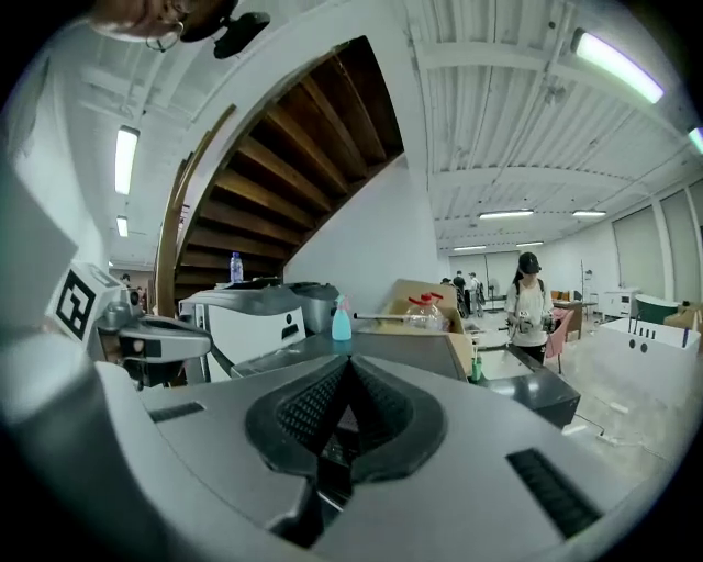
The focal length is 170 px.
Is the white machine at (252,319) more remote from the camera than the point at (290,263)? no
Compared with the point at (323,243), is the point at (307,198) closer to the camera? yes
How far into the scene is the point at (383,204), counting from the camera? 1.72 m
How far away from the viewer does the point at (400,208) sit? 1.71 m
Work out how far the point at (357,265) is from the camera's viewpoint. 1.79 m
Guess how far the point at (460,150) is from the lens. 1.54 m
